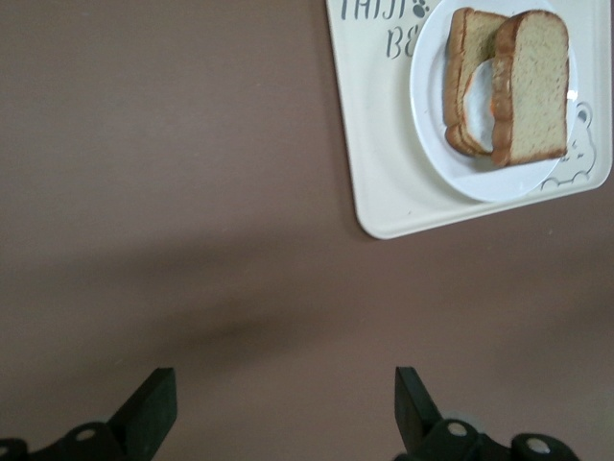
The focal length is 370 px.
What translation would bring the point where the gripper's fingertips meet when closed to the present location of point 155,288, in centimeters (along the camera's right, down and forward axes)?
(-12.3, -1.6, 15.5)

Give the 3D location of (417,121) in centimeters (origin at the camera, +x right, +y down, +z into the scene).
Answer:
(10.9, -11.5, 37.6)

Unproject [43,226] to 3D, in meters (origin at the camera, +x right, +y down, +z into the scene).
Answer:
(-0.207, -0.007, 0.286)

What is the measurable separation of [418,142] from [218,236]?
229mm

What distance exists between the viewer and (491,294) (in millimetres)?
452

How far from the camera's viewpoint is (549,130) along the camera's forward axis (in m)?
0.38

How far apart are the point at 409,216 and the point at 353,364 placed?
16.9cm

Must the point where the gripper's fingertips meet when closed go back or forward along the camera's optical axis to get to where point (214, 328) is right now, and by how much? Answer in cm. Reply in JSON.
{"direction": "forward", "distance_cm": 17.7}

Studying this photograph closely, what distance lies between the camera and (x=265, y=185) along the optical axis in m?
0.34

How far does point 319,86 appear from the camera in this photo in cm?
35.1

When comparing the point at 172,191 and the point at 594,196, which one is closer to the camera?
the point at 172,191

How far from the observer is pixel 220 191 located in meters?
0.33

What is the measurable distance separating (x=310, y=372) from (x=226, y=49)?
314 millimetres

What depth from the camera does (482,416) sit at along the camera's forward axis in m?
0.47

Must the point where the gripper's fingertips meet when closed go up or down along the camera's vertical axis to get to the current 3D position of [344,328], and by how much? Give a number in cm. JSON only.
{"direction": "down", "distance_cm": 3.6}

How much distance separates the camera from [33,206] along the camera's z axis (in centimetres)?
28.2

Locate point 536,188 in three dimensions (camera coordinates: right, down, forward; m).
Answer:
(0.282, -0.057, 0.459)

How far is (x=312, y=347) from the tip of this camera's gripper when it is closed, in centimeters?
21.9

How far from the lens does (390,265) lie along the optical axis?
399 mm

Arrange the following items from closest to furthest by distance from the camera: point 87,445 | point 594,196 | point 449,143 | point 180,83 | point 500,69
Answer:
point 87,445
point 180,83
point 500,69
point 449,143
point 594,196

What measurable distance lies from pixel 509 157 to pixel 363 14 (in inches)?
7.78

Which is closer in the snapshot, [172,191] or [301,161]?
[172,191]

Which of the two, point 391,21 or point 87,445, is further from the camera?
point 391,21

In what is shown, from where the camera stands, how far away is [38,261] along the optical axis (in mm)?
288

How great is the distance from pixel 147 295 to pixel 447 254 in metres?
0.32

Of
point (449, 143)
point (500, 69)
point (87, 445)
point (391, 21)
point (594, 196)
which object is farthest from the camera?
point (594, 196)

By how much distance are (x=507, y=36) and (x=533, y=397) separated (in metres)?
0.45
